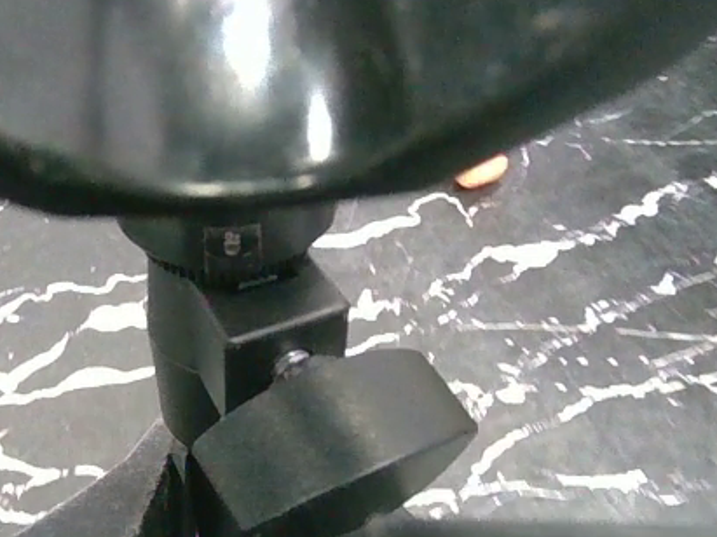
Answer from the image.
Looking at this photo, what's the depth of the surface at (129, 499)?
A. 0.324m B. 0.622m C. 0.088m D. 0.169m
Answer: C
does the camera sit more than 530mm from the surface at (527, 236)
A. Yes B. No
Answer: B
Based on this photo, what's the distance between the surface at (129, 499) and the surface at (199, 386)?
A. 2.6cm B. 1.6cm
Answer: A
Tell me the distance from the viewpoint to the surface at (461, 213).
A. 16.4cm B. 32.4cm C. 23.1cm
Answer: B
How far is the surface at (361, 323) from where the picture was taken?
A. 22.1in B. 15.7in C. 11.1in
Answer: C
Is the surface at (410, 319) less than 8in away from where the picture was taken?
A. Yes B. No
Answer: B
